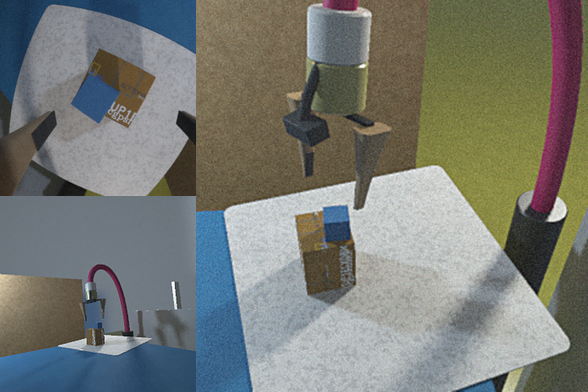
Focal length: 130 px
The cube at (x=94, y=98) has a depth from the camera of 0.12m.
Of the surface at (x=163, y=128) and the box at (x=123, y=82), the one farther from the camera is the surface at (x=163, y=128).
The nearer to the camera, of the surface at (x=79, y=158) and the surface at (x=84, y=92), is the surface at (x=84, y=92).
